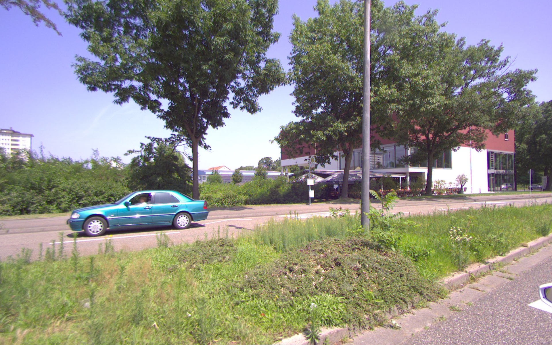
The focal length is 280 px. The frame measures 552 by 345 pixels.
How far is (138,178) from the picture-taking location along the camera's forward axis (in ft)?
63.4

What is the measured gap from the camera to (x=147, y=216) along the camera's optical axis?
9721 millimetres

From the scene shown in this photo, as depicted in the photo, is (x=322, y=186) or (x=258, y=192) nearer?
(x=258, y=192)

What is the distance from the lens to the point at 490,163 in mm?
51061

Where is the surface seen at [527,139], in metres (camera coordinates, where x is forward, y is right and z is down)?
(49.86, 43.89, -5.90)

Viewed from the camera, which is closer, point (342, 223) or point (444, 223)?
point (342, 223)

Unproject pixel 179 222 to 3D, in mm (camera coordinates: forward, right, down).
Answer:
(11489, -4014, 1860)

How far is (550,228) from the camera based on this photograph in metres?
7.57

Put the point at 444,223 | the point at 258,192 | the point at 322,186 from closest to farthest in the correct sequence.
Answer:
the point at 444,223, the point at 258,192, the point at 322,186

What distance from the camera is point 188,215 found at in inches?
410

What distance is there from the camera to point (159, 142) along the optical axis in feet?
69.6

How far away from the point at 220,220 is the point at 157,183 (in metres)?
11.1

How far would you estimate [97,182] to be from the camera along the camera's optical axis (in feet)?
68.8

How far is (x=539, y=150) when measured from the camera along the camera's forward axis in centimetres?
4717

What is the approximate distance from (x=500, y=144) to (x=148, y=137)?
60.5 m

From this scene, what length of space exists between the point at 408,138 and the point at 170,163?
23.3 m

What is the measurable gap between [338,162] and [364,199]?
46.6m

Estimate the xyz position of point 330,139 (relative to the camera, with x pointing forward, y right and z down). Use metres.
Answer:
(21.77, 4.03, -2.61)

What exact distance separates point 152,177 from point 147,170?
0.71 meters

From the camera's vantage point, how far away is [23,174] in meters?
21.2

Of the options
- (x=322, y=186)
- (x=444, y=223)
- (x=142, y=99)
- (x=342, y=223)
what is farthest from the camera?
(x=322, y=186)

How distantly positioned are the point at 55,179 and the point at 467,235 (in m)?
23.6

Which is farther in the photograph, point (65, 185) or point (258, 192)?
point (258, 192)
